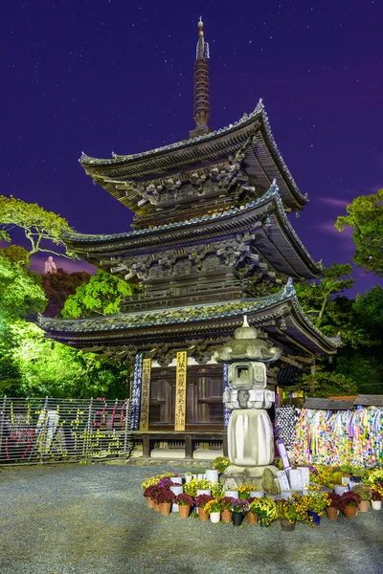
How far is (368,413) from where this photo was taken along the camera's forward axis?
52.5 ft

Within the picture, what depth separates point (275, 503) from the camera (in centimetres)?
877

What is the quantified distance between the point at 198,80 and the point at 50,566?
2471 centimetres

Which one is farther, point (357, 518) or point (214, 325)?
point (214, 325)

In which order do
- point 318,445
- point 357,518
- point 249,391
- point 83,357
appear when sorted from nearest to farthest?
point 357,518
point 249,391
point 318,445
point 83,357

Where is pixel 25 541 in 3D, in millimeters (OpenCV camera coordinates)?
(-2767, 4251, 7664)

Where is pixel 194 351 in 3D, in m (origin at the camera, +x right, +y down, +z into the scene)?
(0.14, 2.72, 19.36)

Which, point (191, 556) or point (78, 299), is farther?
point (78, 299)

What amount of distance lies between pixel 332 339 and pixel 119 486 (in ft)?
44.0

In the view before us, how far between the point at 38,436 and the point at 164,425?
16.7 feet

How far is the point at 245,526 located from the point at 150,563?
261 centimetres

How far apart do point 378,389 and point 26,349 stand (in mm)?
23028

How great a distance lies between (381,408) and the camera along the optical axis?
15.9m

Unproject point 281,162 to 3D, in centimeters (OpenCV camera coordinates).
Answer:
(425, -586, 2159)

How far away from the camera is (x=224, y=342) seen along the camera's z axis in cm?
1855

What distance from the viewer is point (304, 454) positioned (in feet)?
58.1

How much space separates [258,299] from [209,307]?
2270 mm

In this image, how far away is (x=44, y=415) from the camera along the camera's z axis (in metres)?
17.0

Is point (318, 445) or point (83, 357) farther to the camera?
point (83, 357)

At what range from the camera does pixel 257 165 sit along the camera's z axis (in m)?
21.7

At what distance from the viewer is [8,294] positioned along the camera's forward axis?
26547 mm

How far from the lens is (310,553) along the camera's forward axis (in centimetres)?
709

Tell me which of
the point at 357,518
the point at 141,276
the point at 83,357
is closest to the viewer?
the point at 357,518
